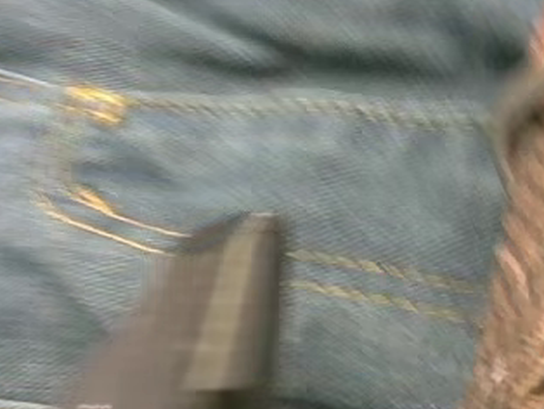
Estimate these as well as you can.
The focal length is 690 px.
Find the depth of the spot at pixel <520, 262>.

It's about 8.1 cm away.

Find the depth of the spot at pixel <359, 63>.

It's about 16.4 cm away.

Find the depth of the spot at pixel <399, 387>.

It's about 12.0 cm away.

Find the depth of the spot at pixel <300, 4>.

It's about 17.8 cm away.

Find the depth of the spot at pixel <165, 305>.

It's about 7.0 cm away.

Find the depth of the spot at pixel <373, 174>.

It's about 14.7 cm away.

